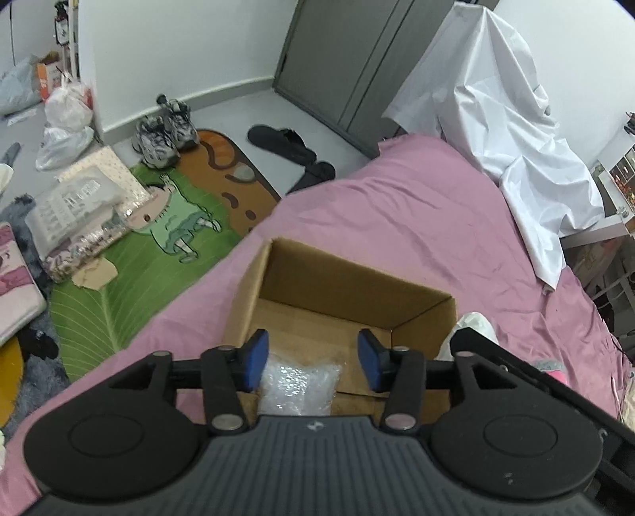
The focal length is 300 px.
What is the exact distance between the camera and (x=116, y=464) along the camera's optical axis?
0.039 metres

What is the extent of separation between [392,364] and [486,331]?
93 millimetres

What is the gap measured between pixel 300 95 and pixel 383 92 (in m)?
0.442

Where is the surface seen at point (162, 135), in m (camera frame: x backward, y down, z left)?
(-0.808, -0.424, 0.495)

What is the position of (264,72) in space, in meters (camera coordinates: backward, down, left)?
(-1.209, -0.941, 0.245)

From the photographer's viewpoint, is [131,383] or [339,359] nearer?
[131,383]

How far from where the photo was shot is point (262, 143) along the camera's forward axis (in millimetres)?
1030

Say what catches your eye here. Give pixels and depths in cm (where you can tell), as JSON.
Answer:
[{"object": "clear bubble-wrap bag", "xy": [299, 387]}, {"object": "box walls", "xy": [349, 274], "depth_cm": 21.3}]

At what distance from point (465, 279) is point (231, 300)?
289mm

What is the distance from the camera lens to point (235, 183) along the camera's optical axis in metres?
0.917

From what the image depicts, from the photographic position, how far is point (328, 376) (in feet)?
0.722

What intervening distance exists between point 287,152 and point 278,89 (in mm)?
566

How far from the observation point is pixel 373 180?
40.0cm

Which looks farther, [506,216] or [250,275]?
[506,216]

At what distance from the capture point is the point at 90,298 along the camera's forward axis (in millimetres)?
582

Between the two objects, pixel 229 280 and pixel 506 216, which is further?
pixel 506 216

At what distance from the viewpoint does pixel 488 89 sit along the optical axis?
520mm

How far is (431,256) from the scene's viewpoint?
0.348 metres
